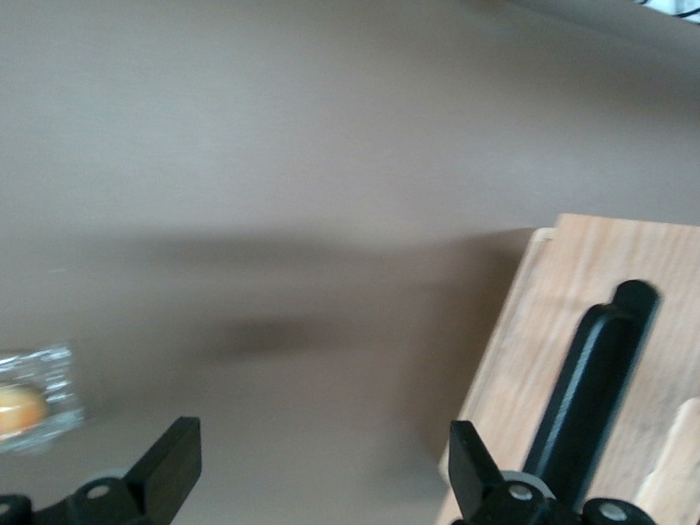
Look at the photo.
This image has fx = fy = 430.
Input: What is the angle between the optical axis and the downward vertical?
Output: 22 deg
